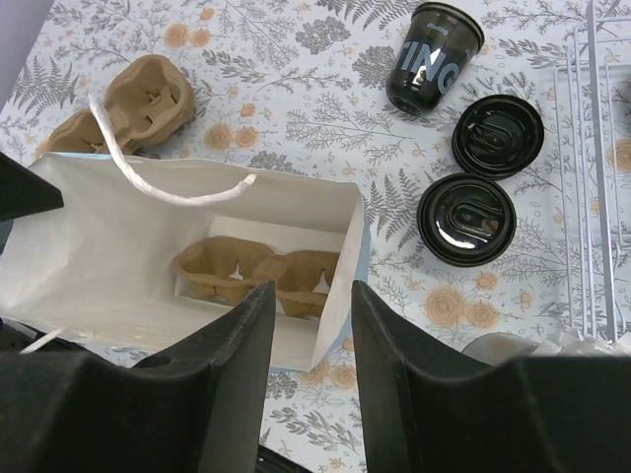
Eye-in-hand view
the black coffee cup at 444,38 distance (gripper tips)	37.8 centimetres
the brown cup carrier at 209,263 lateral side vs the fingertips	left
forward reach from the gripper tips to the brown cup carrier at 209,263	16.9 centimetres
